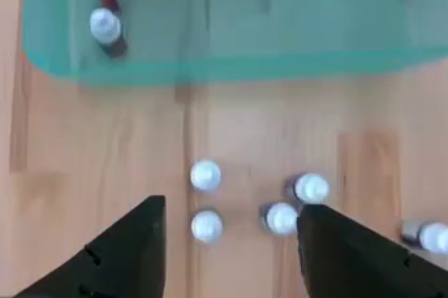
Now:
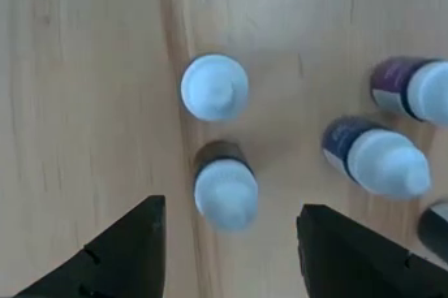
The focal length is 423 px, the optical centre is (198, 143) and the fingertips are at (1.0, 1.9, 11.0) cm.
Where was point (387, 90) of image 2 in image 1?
[289, 187]
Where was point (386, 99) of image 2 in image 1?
[289, 192]
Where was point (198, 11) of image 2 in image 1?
[201, 141]
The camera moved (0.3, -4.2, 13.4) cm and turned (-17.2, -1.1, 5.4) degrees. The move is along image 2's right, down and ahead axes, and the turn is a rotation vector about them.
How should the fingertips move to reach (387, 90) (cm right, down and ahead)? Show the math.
Same point in image 1: (289, 187)
Lens distortion: small
With the camera's turn undone = (289, 187) rotated by (17.2, 1.1, -5.4) degrees = (297, 49)
Disparity in x = 297 - 387 = -90 px
Pixels from centre = 297 - 198 = 99 px
Depth = (focal length * move right - pixels from centre * move ahead) / disparity = (423 * 0.3 - 99 * 13.4) / (-90) = (126.9 - 1326.6) / (-90) = -1199.7 / (-90) = 13.3 cm
Right of the camera = (x - centre x) * depth / focal length = (387 - 198) * 13.3 / 423 = 5.9 cm
Down from the camera = (y - centre y) * depth / focal length = (90 - 143) * 13.3 / 423 = -1.7 cm
From the fingertips = (right, down, depth) - fingertips = (5.9, -1.7, 13.3) - (1.0, 1.9, 11.0) = (4.9, -3.6, 2.3) cm
Between the fingers? no
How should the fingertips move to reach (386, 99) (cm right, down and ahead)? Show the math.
Same point in image 1: (289, 192)
Lens distortion: small
With the camera's turn undone = (289, 192) rotated by (17.2, 1.1, -5.4) degrees = (297, 55)
Disparity in x = 297 - 386 = -89 px
Pixels from centre = 297 - 198 = 99 px
Depth = (focal length * move right - pixels from centre * move ahead) / disparity = (423 * 0.3 - 99 * 13.4) / (-89) = (126.9 - 1326.6) / (-89) = -1199.7 / (-89) = 13.5 cm
Right of the camera = (x - centre x) * depth / focal length = (386 - 198) * 13.5 / 423 = 6.0 cm
Down from the camera = (y - centre y) * depth / focal length = (99 - 143) * 13.5 / 423 = -1.4 cm
From the fingertips = (right, down, depth) - fingertips = (6.0, -1.4, 13.5) - (1.0, 1.9, 11.0) = (5.0, -3.3, 2.5) cm
Between the fingers? no
